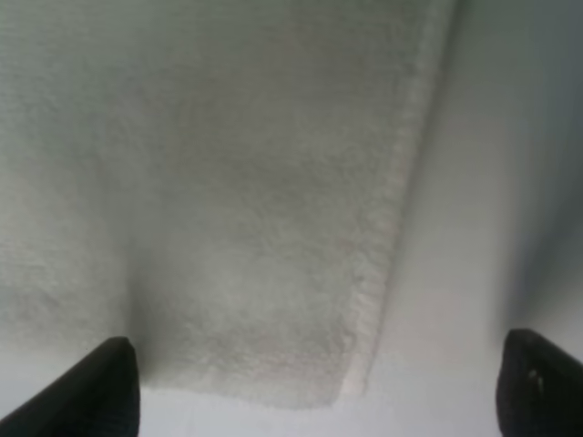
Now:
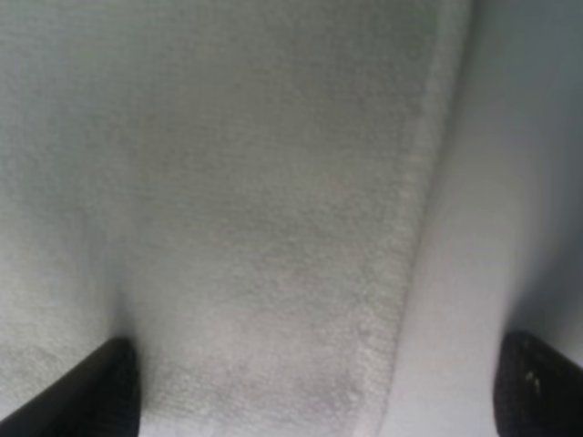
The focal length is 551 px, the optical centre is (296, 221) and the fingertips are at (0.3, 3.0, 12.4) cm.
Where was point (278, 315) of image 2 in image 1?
[276, 260]
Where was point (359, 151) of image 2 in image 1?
[356, 105]
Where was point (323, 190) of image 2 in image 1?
[322, 143]
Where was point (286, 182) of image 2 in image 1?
[288, 134]
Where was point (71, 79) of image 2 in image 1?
[91, 34]
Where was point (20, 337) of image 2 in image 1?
[27, 280]
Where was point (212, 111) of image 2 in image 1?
[222, 66]
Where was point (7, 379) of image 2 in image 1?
[11, 322]
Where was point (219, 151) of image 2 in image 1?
[226, 103]
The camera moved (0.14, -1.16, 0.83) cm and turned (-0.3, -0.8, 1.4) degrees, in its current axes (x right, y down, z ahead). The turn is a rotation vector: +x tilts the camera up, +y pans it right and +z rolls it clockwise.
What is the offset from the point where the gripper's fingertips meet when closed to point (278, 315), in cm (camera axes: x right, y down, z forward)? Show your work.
Match in image 1: (276, 260)
Lens distortion: small
With the camera's turn undone = (276, 260) rotated by (0.3, 0.8, -1.4) degrees = (285, 257)
Shift in y = 257 - 315 = -58 px
Pixels from centre = 257 - 221 = 36 px
Depth = (focal length × move down - pixels from centre × move ahead) / shift = (551 × (-1.16) - 36 × 0.83) / (-58) = (-639.16 - 29.88) / (-58) = -669.04 / (-58) = 11.5 cm
Right of the camera = (x - centre x) × depth / focal length = (278 - 296) × 11.5 / 551 = -0.4 cm
Down from the camera = (y - centre y) × depth / focal length = (315 - 221) × 11.5 / 551 = 2.0 cm
From the fingertips = (right, down, depth) - fingertips = (-0.4, 2.0, 11.5) - (0.3, 3.0, 12.4) = (-0.7, -1.0, -0.9) cm
Would the fingertips close on that exact spot? maybe
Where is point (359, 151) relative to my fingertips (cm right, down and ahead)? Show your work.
Match in image 1: (356, 105)
Lens distortion: small
With the camera's turn undone = (356, 105) rotated by (0.3, 0.8, -1.4) degrees = (361, 100)
Shift in y = 100 - 151 = -51 px
Pixels from centre = 100 - 221 = -121 px
Depth = (focal length × move down - pixels from centre × move ahead) / shift = (551 × (-1.16) - (-121) × 0.83) / (-51) = (-639.16 - (-100.43)) / (-51) = -538.73 / (-51) = 10.6 cm
Right of the camera = (x - centre x) × depth / focal length = (359 - 296) × 10.6 / 551 = 1.2 cm
Down from the camera = (y - centre y) × depth / focal length = (151 - 221) × 10.6 / 551 = -1.3 cm
From the fingertips = (right, down, depth) - fingertips = (1.2, -1.3, 10.6) - (0.3, 3.0, 12.4) = (0.9, -4.3, -1.8) cm
Would the fingertips close on that exact spot? no
